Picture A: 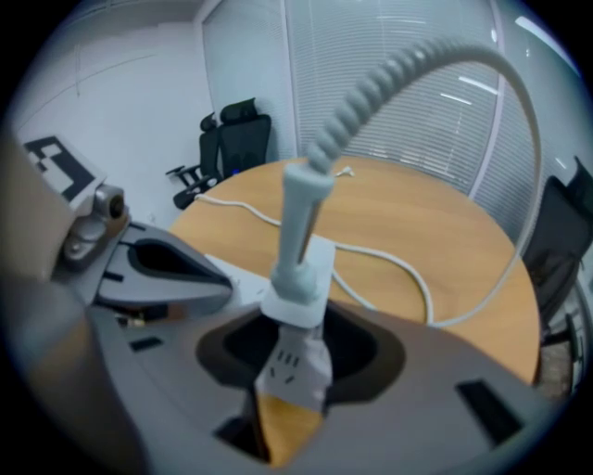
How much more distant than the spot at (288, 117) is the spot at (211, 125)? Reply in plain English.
The extra depth of the spot at (211, 125) over the spot at (288, 117) is 10.9 inches.
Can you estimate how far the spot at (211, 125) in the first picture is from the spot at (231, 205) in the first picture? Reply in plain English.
The spot at (231, 205) in the first picture and the spot at (211, 125) in the first picture sit about 56.9 inches from each other.
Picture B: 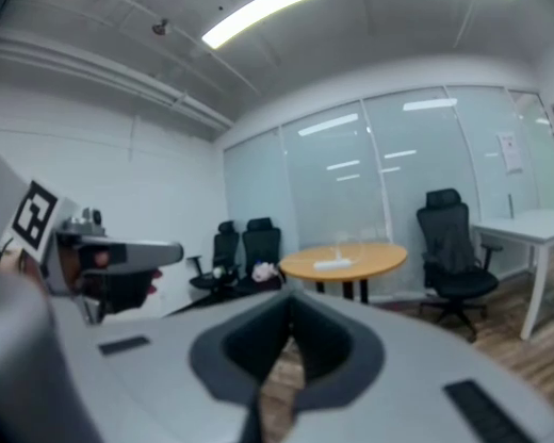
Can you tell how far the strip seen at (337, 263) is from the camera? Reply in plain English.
From the viewpoint of this photo, the strip seen at (337, 263) is 35.8 inches away.
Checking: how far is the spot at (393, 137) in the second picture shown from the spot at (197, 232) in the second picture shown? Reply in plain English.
The vector from the spot at (393, 137) in the second picture shown to the spot at (197, 232) in the second picture shown has a length of 108.7 inches.
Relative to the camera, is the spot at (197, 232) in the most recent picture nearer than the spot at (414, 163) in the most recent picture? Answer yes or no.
no
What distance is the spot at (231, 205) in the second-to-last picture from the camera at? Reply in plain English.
Seen from the camera, the spot at (231, 205) in the second-to-last picture lies at a depth of 12.6 inches.
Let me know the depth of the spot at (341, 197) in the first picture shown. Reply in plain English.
From the look of it, the spot at (341, 197) in the first picture shown is 12.5 inches from the camera.
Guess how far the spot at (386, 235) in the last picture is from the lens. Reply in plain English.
Relative to the camera, the spot at (386, 235) in the last picture sits at a depth of 57.3 inches.
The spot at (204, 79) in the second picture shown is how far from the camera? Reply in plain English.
The z-distance from the camera to the spot at (204, 79) in the second picture shown is 77.1 inches.
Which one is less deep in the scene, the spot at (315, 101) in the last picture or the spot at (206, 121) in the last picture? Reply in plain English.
In the comparison between the spot at (315, 101) in the last picture and the spot at (206, 121) in the last picture, the closer to the camera is the spot at (315, 101) in the last picture.
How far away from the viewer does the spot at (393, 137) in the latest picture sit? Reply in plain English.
Relative to the camera, the spot at (393, 137) in the latest picture sits at a depth of 52.1 inches.
